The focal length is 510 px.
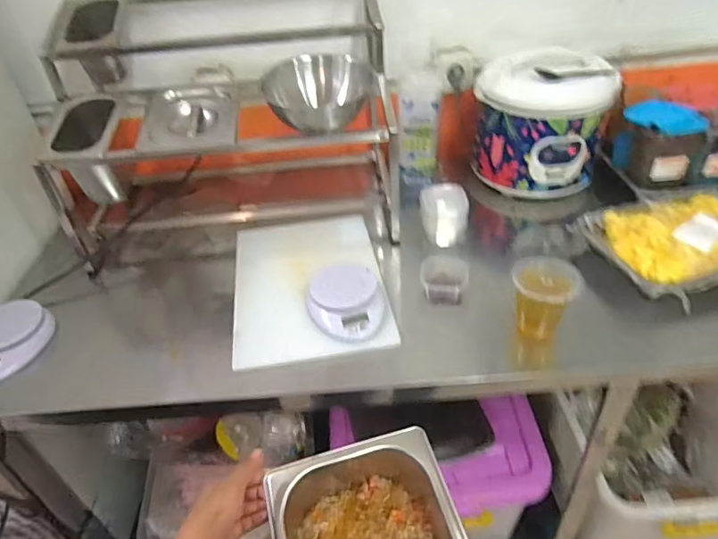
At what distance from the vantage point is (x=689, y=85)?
1057mm

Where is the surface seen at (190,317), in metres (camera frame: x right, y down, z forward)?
(-0.368, 0.104, 1.106)

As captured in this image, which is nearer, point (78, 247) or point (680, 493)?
point (78, 247)

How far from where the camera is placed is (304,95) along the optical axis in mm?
874

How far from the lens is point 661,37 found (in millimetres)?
1133

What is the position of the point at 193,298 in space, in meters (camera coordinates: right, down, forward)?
(-0.363, 0.063, 1.110)

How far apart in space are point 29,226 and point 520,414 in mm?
1015

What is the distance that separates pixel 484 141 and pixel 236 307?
0.581 m

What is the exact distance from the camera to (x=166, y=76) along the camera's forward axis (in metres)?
1.076

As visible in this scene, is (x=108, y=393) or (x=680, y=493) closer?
(x=108, y=393)

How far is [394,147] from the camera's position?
82.7 cm

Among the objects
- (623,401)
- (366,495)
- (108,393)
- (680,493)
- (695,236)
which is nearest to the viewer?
(366,495)

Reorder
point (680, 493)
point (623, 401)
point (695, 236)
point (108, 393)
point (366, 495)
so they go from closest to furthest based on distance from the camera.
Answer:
point (366, 495) < point (623, 401) < point (695, 236) < point (108, 393) < point (680, 493)

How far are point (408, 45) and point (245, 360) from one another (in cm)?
73.4

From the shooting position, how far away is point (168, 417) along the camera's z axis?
1069 mm

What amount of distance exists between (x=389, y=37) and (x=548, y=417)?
0.926 m

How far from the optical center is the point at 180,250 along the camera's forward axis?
1081 mm

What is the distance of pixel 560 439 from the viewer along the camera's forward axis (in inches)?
45.81

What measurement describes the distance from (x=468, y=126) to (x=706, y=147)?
45.1 centimetres

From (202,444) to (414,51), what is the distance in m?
0.962

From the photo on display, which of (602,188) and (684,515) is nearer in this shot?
(684,515)

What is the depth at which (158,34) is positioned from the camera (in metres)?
0.984

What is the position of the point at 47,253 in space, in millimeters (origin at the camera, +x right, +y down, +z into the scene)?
(-613, -31, 1000)
